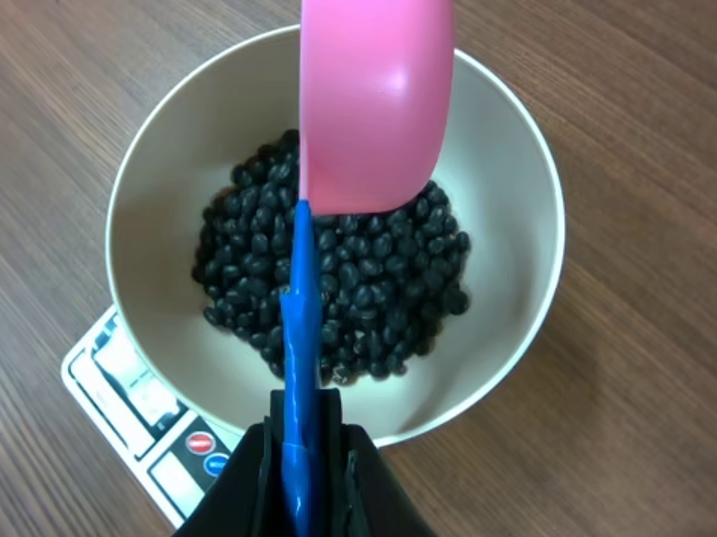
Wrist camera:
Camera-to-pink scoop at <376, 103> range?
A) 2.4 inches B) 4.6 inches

B) 4.6 inches

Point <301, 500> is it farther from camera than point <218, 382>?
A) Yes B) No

B) No

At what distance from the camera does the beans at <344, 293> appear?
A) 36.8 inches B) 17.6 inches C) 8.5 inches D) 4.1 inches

C) 8.5 inches

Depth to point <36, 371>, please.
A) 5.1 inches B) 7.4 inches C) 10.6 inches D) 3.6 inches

C) 10.6 inches

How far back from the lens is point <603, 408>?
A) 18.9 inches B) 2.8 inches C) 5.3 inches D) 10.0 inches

D) 10.0 inches

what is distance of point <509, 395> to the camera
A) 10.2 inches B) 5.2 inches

A) 10.2 inches

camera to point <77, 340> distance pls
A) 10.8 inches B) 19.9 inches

A) 10.8 inches

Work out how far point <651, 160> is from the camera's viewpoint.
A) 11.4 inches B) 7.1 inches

A) 11.4 inches

